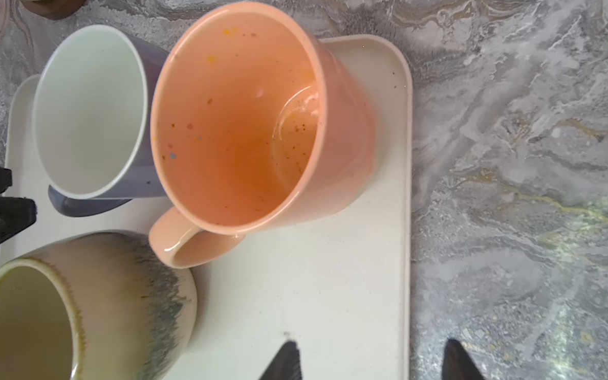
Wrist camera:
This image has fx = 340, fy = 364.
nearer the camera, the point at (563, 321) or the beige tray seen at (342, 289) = The point at (563, 321).
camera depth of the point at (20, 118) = 38.0 cm.
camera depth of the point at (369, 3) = 22.0 cm.
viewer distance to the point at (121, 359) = 21.4 cm.
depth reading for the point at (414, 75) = 20.5 cm.
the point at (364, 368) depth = 21.7 cm.
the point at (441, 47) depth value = 19.7 cm.
